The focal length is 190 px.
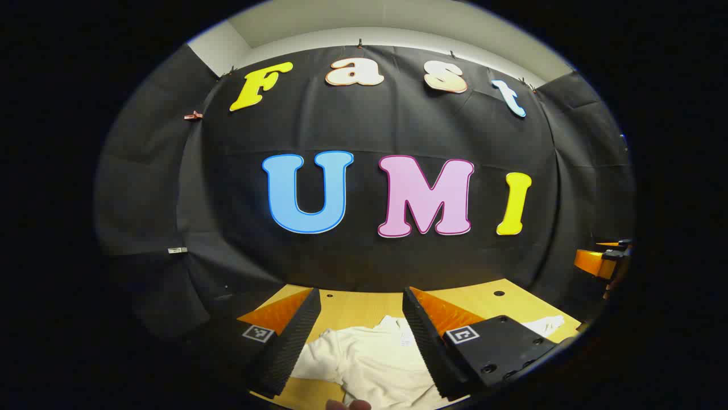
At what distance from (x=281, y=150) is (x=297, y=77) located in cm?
43.2

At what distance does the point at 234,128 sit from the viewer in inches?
23.27

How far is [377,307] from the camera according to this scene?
0.602 meters

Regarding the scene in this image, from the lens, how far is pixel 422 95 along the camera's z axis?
581mm

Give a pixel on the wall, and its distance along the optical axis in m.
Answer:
(398, 131), 0.599 m

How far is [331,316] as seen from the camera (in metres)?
0.540

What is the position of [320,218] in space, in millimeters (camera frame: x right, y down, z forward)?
(-149, 41, 635)

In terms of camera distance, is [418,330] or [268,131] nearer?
[418,330]

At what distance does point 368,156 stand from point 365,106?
239mm

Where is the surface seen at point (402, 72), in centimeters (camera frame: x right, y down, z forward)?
(18.0, -68.5, 57.6)

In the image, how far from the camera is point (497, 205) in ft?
1.994

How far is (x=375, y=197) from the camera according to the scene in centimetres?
62.9

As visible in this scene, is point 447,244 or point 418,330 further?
point 447,244

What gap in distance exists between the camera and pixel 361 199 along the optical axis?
0.631 metres

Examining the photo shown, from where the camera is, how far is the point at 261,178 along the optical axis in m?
0.620

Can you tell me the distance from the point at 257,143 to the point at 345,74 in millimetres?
511

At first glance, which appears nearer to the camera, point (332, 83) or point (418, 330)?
point (418, 330)

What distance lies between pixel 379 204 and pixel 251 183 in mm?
511
